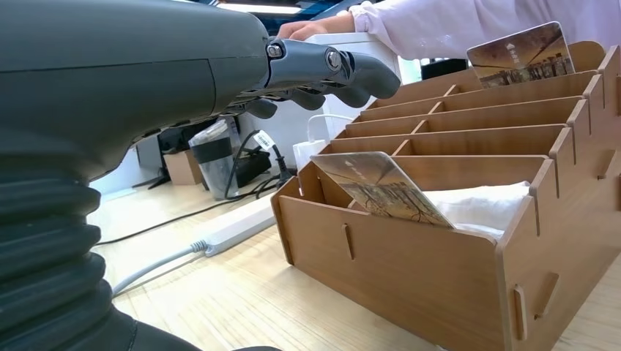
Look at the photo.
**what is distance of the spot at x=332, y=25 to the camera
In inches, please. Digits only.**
21.1

